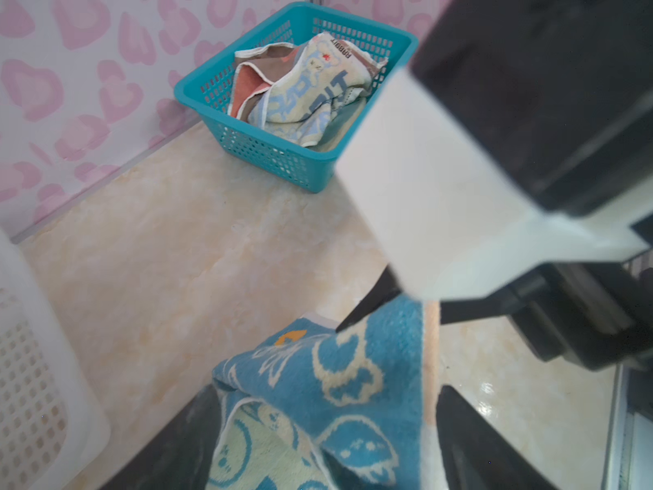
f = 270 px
<question>the spot at 163,149 or the spot at 33,380 nearer to camera
Reply in plain English.</question>
<answer>Of the spot at 163,149 and the spot at 33,380, nearest the camera position is the spot at 33,380.</answer>
<question>The spot at 36,288 or the spot at 62,40: which one is farther away from the camera? Reply in plain English.</question>
<answer>In this photo, of the spot at 36,288 and the spot at 62,40, the more distant one is the spot at 62,40.</answer>
<question>The spot at 33,380 from the spot at 62,40, distance? No need to be exact. Reply in plain English.</question>
<answer>The direct distance between the spot at 33,380 and the spot at 62,40 works out to 15 inches.</answer>
<question>what is distance between the spot at 36,288 and the spot at 14,95
No need to be exact. Reply in plain English.</question>
<answer>Going straight from the spot at 36,288 to the spot at 14,95 covers 10 inches.</answer>
<question>Checking: how far is the spot at 14,95 from my camera right now? No need to be exact. Reply in plain English.</question>
<answer>The spot at 14,95 lies at roughly 13 inches from the camera.</answer>
